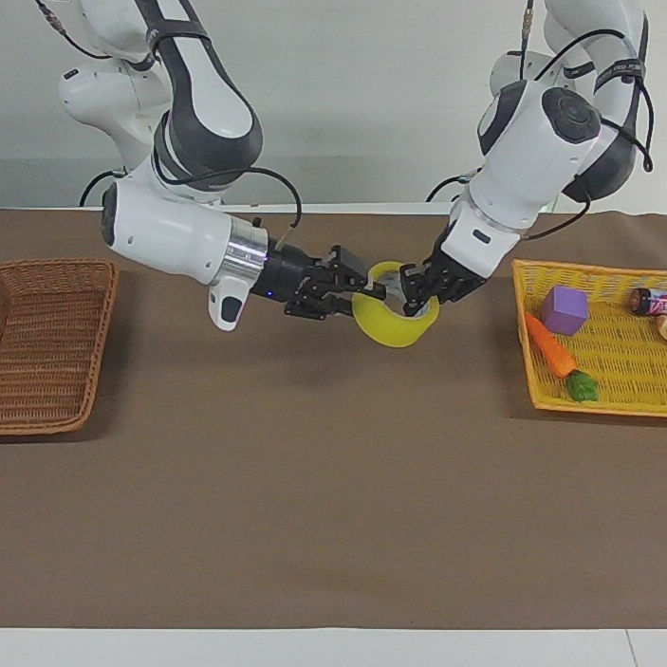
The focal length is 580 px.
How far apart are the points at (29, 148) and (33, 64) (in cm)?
30.6
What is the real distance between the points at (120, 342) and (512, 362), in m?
0.700
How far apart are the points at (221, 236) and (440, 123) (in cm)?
134.0
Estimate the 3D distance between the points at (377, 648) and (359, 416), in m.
0.339
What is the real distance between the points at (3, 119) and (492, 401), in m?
1.634
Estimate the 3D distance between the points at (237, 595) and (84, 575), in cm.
21.7
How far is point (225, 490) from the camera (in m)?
0.894
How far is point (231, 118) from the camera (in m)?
0.599
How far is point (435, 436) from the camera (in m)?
0.953
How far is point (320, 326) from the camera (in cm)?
107.5
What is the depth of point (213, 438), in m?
0.943
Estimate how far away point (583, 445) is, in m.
0.943
